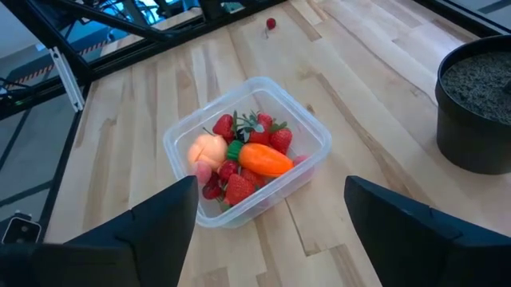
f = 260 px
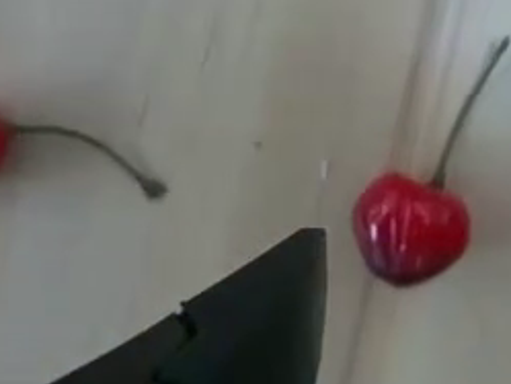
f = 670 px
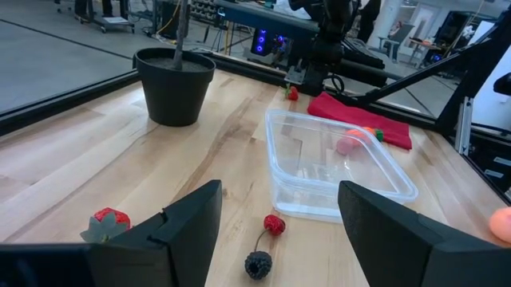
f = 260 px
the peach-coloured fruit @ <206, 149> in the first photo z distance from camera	342 mm.
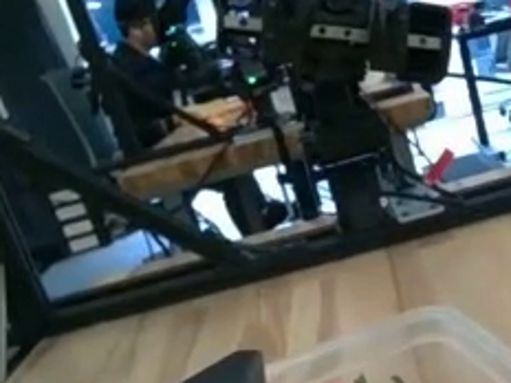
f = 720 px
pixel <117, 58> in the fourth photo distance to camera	2691 mm.
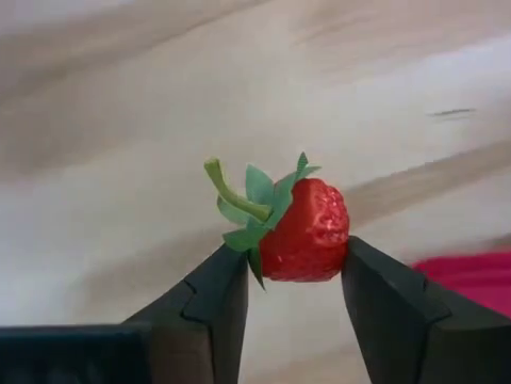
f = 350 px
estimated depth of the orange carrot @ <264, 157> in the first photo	319 mm.
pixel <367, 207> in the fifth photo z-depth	153 mm.
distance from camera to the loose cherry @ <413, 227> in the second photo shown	132 mm.
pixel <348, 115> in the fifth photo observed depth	148 mm.
